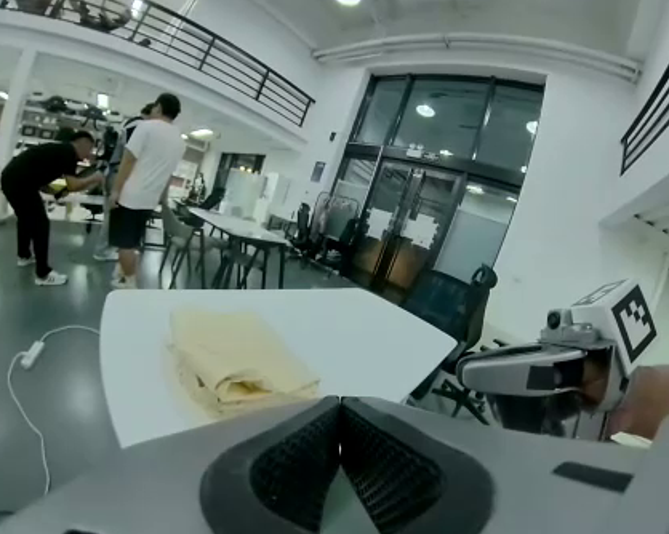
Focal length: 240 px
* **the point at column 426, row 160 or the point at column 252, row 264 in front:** point at column 252, row 264
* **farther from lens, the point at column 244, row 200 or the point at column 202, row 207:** point at column 244, row 200
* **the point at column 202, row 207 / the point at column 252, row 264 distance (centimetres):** 210
